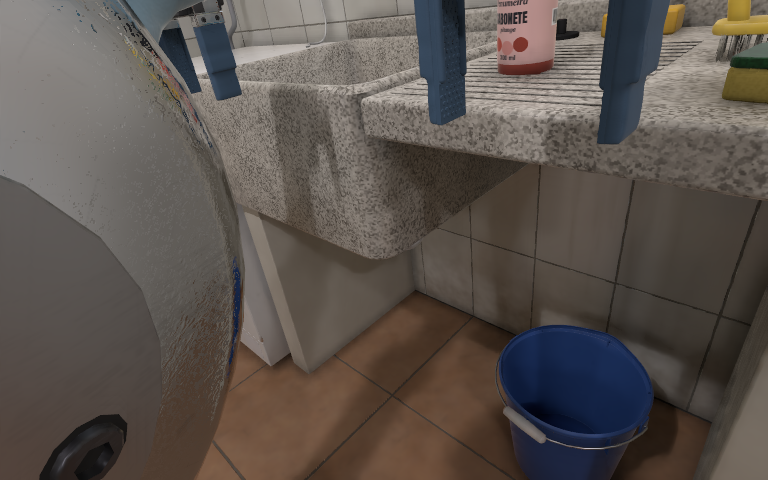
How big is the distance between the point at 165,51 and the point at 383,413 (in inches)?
37.79

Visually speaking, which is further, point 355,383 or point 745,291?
point 355,383

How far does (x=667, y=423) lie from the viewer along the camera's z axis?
3.276 feet

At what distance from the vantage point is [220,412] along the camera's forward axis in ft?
0.201

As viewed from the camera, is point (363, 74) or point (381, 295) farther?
point (381, 295)

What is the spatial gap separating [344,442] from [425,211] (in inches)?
27.46

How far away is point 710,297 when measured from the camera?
2.834 ft

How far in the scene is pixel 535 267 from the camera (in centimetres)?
113.7

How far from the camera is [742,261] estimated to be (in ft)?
2.612

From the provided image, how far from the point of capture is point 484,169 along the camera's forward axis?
2.555ft

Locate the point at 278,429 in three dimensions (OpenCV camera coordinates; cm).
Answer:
(-28.0, 50.3, 112.5)

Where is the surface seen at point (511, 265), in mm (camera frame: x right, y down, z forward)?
(359, 72, 1192)

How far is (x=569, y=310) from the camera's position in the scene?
44.21 inches

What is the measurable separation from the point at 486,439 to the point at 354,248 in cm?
65.3

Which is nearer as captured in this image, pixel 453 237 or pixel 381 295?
pixel 453 237

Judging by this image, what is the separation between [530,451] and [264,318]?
77.3 cm

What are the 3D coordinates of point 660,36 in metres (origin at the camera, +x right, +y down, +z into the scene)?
(0.125, -0.092, 0.192)

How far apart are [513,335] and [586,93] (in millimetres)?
1029

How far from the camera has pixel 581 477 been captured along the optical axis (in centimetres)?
82.2

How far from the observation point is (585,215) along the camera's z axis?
3.188ft

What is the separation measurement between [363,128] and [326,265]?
70.1 cm

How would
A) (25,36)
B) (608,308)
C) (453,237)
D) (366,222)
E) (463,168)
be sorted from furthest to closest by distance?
1. (453,237)
2. (608,308)
3. (463,168)
4. (366,222)
5. (25,36)

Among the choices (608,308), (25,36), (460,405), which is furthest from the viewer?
(460,405)
